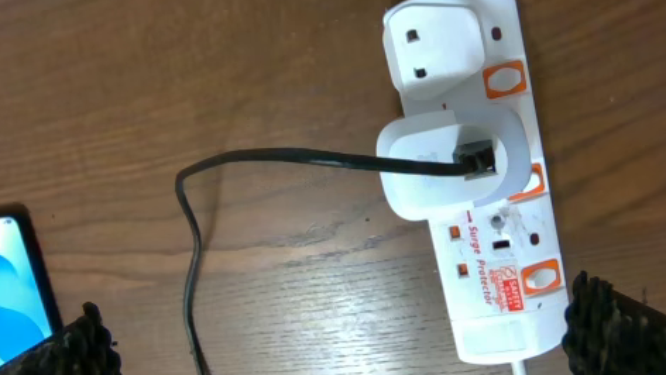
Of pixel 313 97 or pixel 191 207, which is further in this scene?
pixel 191 207

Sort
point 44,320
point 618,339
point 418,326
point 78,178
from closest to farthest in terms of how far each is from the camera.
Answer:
point 618,339
point 418,326
point 78,178
point 44,320

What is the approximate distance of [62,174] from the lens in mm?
322

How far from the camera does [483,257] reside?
250 millimetres

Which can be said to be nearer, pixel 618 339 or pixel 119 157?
pixel 618 339

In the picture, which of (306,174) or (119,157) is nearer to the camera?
(306,174)

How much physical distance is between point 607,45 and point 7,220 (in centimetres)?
40.7

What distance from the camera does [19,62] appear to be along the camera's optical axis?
30.8 cm

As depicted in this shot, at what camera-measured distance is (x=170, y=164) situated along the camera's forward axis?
0.997ft

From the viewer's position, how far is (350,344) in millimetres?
310

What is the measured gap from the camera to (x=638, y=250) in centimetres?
26.0

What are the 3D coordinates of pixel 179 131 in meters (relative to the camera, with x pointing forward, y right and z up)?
(0.297, -0.100, 0.037)

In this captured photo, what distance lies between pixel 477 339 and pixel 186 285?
0.195 meters

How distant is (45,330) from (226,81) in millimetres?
245

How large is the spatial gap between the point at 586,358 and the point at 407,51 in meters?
0.174

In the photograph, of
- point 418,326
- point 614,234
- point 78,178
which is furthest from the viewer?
point 78,178

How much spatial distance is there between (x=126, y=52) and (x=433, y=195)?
216 mm

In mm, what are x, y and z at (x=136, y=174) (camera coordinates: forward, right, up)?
(311, -135, 9)

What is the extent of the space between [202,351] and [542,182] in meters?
0.257

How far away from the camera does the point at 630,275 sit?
0.868 feet

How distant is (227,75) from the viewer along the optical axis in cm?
28.1

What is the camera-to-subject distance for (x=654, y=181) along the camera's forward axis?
25.0cm

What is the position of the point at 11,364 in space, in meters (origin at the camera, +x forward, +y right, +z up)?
(0.073, -0.051, -0.028)
